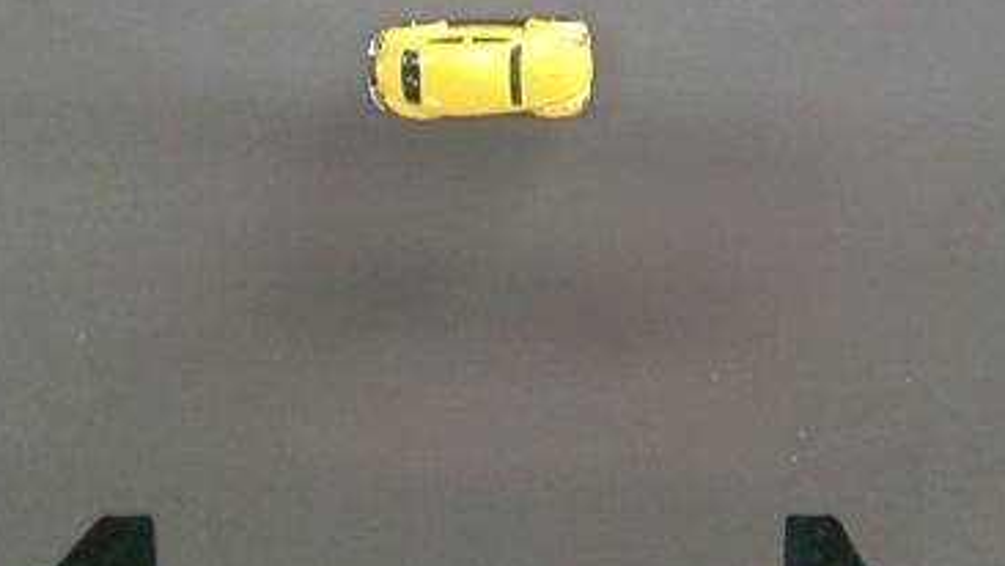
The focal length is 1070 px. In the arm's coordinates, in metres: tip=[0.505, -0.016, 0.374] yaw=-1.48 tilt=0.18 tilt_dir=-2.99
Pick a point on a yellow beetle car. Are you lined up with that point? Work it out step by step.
Yellow beetle car: pixel (528, 64)
Going straight down, the gripper lands at: (510, 62)
Gap right in the image: about 0.009 m
Gap up in the image: about -0.002 m
Image right, in the arm's axes = (cos(yaw), sin(yaw)) = (cos(-1.48), sin(-1.48)) = (0.091, -0.996)
Image up, in the arm's axes = (-sin(yaw), cos(yaw)) = (0.996, 0.091)
Move = gap right * image right + gap up * image up = 0.009 * (0.091, -0.996) + (-0.002) * (0.996, 0.091) = (-0.001, -0.009) m
Target = tip + move = (0.505, -0.016) + (-0.001, -0.009) = (0.504, -0.025) m
Length of the move = sqrt((-0.001)^2 + (-0.009)^2) = 0.009 m
Lined up (within 0.02 m)? 0.009 < 0.02, so yes
